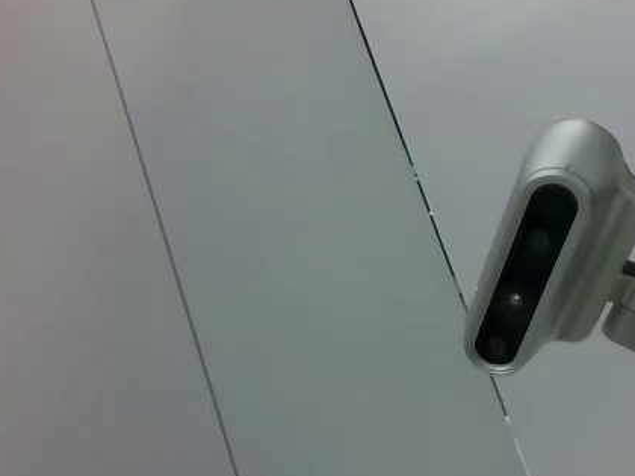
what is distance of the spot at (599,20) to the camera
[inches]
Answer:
29.3
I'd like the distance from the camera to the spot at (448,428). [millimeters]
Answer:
744
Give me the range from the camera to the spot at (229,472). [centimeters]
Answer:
56.8
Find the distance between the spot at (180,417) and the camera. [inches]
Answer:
22.0
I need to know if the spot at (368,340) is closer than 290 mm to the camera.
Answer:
no
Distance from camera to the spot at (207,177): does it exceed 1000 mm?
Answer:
no
